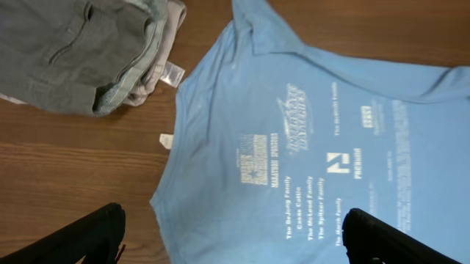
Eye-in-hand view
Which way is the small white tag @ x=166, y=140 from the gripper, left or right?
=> left
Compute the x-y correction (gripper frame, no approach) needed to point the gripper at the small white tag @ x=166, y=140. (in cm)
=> 12.8 cm left, 13.4 cm down
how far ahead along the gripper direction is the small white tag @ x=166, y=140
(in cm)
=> 31.6 cm
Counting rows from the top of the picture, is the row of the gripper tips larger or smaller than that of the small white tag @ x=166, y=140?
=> larger
